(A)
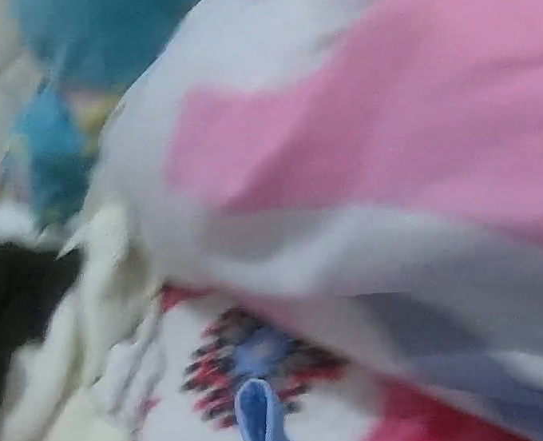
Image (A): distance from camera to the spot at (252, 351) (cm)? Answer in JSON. {"value_cm": 40}
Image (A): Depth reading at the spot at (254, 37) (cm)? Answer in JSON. {"value_cm": 29}
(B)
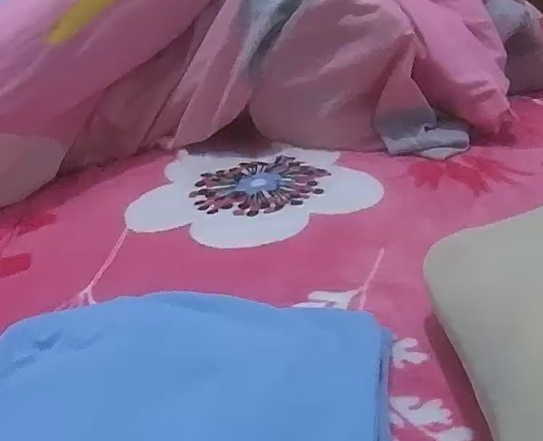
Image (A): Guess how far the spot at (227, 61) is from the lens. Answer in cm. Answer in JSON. {"value_cm": 30}
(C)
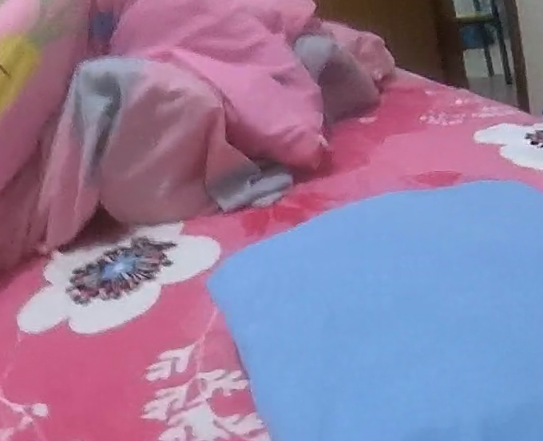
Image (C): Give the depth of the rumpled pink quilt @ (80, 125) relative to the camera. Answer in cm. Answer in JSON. {"value_cm": 70}
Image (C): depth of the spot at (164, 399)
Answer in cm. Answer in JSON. {"value_cm": 40}
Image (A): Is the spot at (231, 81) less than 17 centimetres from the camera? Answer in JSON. {"value": false}
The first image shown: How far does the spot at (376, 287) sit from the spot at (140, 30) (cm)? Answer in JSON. {"value_cm": 28}
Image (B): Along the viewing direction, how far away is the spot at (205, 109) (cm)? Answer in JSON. {"value_cm": 65}
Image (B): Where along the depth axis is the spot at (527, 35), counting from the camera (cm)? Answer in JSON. {"value_cm": 78}
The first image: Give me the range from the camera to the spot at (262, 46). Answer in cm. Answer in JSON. {"value_cm": 28}
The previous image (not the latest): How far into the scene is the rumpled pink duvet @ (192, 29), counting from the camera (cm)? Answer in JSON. {"value_cm": 67}
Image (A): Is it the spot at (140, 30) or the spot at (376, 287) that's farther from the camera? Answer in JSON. {"value": "spot at (140, 30)"}
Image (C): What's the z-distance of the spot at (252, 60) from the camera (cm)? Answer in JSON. {"value_cm": 83}
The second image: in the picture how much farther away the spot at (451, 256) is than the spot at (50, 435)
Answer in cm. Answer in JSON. {"value_cm": 5}
